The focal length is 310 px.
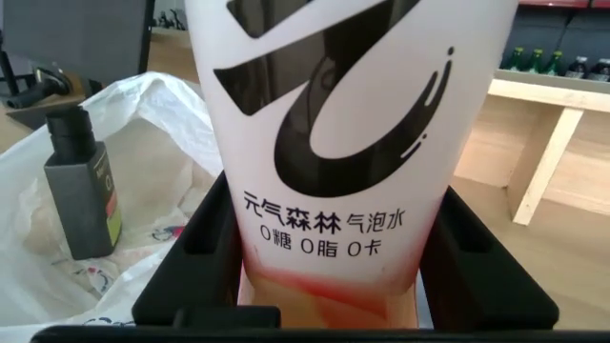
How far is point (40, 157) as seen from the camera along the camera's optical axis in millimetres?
312

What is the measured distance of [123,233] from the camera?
1.082 feet

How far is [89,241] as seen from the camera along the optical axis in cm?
29.3

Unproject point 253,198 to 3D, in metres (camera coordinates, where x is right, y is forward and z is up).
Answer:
(-0.012, 0.072, -0.006)

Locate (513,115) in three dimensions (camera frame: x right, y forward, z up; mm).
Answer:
(307, 457, 85)

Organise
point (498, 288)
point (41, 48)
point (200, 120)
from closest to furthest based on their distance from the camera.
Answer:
1. point (498, 288)
2. point (200, 120)
3. point (41, 48)

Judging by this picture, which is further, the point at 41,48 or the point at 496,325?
the point at 41,48

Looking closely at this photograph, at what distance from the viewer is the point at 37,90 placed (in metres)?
0.71

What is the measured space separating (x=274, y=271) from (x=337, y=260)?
0.060 feet

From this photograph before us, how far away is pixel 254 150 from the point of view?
0.06 meters

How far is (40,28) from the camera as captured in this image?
60.2cm

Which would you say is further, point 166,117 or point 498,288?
point 166,117

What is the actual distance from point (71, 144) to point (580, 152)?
23.92 inches

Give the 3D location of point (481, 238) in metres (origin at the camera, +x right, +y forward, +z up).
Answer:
(0.048, 0.084, -0.018)

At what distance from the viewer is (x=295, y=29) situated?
0.153 feet

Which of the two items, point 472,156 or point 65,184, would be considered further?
point 472,156

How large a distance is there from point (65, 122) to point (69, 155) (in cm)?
2.9

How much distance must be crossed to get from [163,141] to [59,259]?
0.590ft

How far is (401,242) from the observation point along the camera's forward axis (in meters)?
0.08

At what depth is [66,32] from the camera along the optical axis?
22.02 inches

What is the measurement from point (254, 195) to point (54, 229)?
0.36 metres

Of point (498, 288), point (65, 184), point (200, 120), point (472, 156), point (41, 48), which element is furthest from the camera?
point (41, 48)

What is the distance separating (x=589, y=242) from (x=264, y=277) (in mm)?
488
